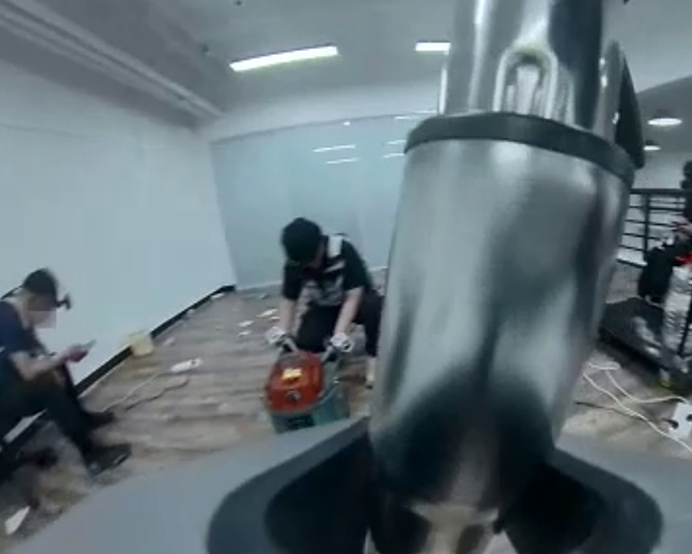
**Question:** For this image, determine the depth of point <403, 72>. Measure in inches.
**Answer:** 154.9 inches

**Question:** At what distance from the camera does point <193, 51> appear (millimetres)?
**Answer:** 3296 millimetres

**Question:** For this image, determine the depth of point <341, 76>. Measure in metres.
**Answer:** 4.052 metres

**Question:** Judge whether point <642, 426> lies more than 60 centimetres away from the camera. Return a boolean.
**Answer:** True

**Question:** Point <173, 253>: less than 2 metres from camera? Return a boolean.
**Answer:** False

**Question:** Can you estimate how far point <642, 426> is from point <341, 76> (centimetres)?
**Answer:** 514.5 centimetres

